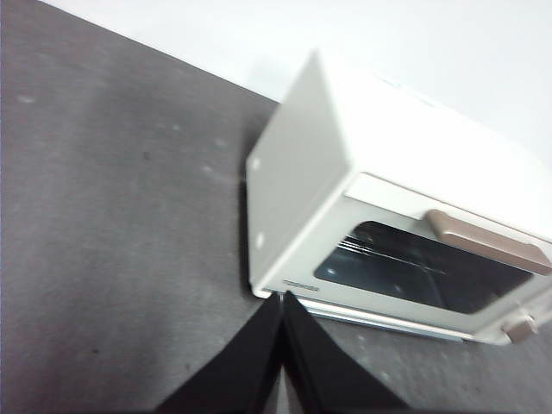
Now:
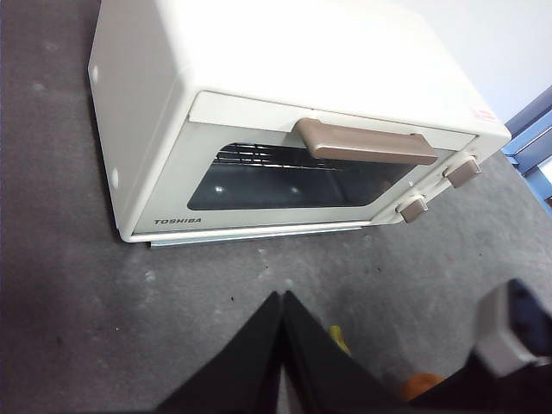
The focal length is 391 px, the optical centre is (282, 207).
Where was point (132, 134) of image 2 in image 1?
[286, 205]
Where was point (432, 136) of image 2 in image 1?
[548, 251]
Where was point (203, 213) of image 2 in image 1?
[323, 283]
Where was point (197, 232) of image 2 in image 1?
[311, 301]
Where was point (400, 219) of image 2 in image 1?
[505, 339]
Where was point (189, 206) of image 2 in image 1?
[313, 274]
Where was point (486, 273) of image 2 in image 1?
out of view
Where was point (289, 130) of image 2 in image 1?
[419, 218]
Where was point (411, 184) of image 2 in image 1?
[519, 303]
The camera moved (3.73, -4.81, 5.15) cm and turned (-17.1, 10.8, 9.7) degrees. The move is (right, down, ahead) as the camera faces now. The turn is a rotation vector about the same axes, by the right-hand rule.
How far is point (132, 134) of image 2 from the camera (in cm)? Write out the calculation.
Same point in image 1: (286, 205)
Lens distortion: small
With the camera's turn undone = (286, 205) rotated by (17.1, -10.8, -9.7) degrees = (199, 90)
Disparity in x = 199 - 132 = 67 px
Pixels from centre = 199 - 282 = -83 px
Depth = (focal length × move right - pixels from centre × move ahead) / disparity = (391 × 3.73 - (-83) × 5.15) / 67 = (1458.43 - (-427.45)) / 67 = 1885.88 / 67 = 28.1 cm
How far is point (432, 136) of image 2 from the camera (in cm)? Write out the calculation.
Same point in image 1: (548, 251)
Lens distortion: small
With the camera's turn undone = (548, 251) rotated by (17.1, -10.8, -9.7) degrees = (450, 98)
Disparity in y = 98 - 136 = -38 px
Pixels from centre = 98 - 207 = -109 px
Depth = (focal length × move down - pixels from centre × move ahead) / disparity = (391 × (-4.81) - (-109) × 5.15) / (-38) = (-1880.71 - (-561.35)) / (-38) = -1319.36 / (-38) = 34.7 cm
